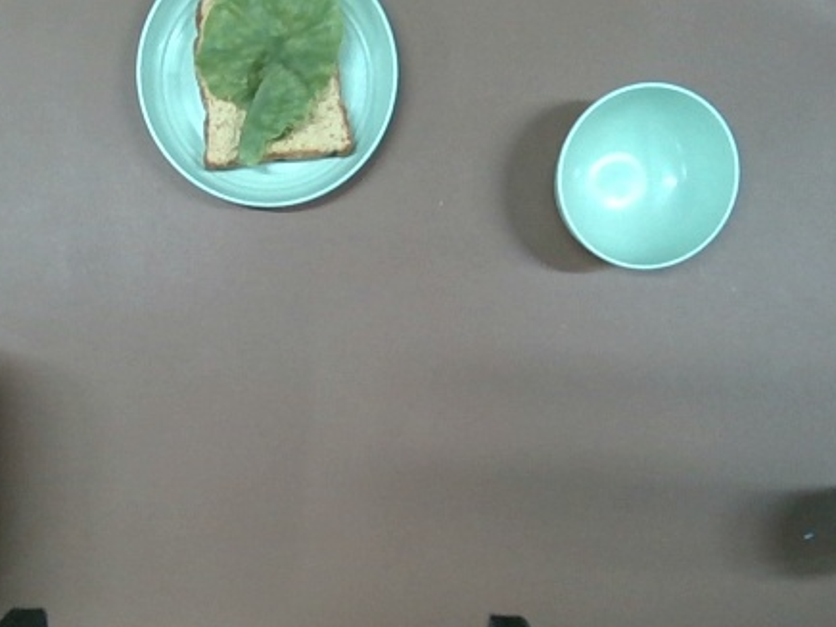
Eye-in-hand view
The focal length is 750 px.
Question: If the pale green bowl at (649, 175) were pushed sideways toward the image's nearest edge, would it go left or right?
Answer: right

Question: To push the pale green bowl at (649, 175) off the nearer of the photo's left and right edges, which side of it do I poke, right or left?
Answer: left

